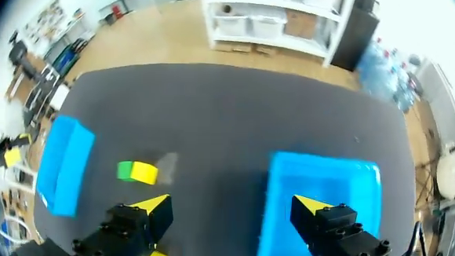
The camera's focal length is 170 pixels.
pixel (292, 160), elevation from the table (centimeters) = 7
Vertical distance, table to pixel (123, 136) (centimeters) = 0
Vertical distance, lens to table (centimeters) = 26
